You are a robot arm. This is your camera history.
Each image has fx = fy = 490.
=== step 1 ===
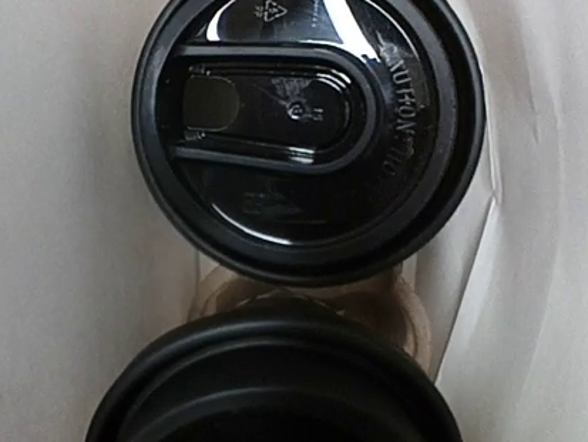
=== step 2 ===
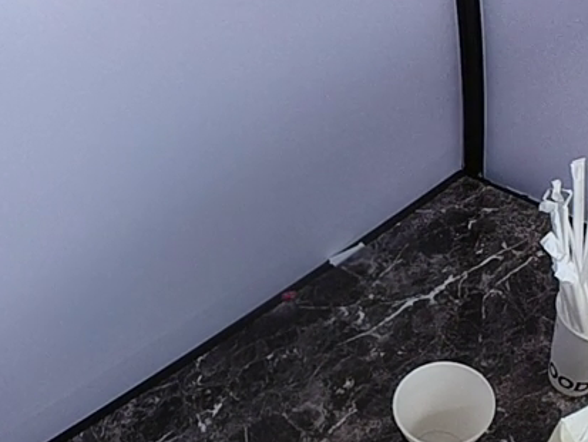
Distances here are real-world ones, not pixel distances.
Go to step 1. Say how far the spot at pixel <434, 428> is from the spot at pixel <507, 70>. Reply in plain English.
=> My estimate is 163 mm.
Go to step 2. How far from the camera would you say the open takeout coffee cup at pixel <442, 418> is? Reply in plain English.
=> The camera is 412 mm from the open takeout coffee cup at pixel <442, 418>.
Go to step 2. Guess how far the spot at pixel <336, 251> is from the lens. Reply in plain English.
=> It's 754 mm away.
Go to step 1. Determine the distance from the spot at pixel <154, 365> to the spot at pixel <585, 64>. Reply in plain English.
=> My estimate is 195 mm.
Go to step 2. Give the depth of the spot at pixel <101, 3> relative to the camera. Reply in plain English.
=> 424 mm from the camera.
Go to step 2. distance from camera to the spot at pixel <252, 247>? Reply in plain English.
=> Roughly 648 mm.
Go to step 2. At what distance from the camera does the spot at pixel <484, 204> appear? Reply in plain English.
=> I'd estimate 774 mm.
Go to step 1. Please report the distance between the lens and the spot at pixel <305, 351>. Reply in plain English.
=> Close to 90 mm.
